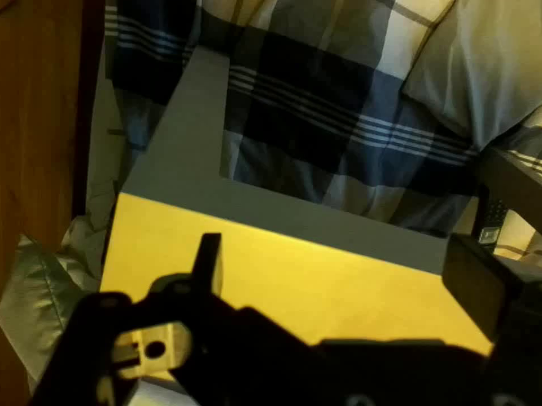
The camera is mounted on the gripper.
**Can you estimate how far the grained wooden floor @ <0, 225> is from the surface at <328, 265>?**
1510 mm

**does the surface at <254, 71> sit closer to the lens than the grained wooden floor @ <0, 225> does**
yes

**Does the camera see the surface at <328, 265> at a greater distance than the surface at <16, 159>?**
no

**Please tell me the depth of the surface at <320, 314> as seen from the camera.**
262 mm

